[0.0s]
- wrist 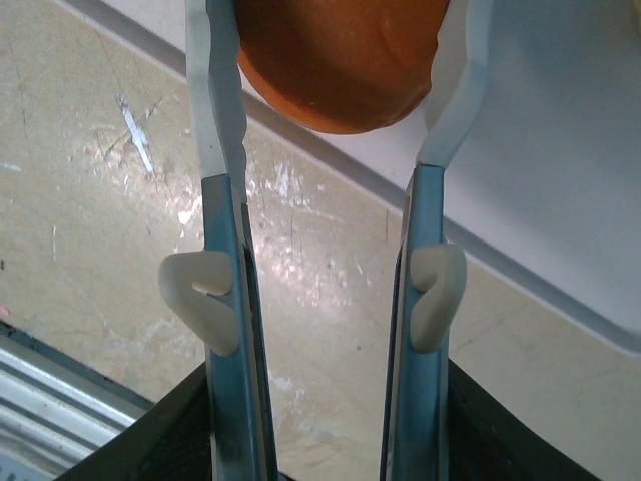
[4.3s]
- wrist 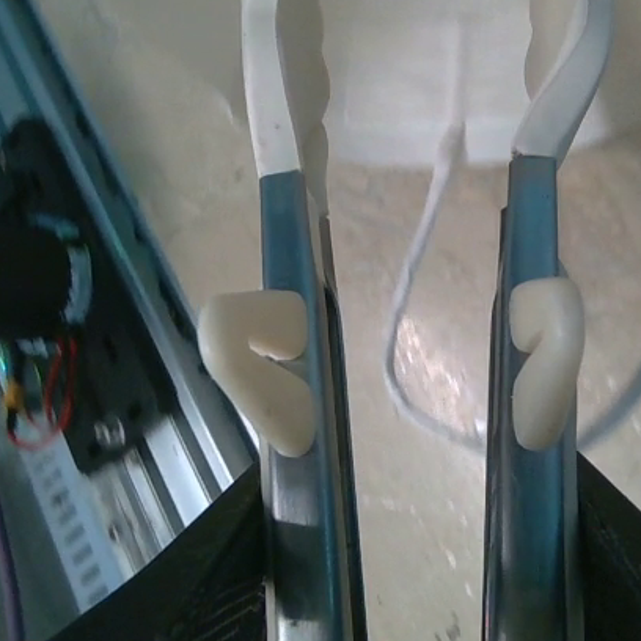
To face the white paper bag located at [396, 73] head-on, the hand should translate 9 millimetres to the left and 31 millimetres up.
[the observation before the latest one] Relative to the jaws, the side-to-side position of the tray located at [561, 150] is 109 millimetres to the right.
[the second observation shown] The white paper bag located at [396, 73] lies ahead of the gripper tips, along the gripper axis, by 173 millimetres.
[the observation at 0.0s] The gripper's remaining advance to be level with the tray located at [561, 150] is 112 millimetres.
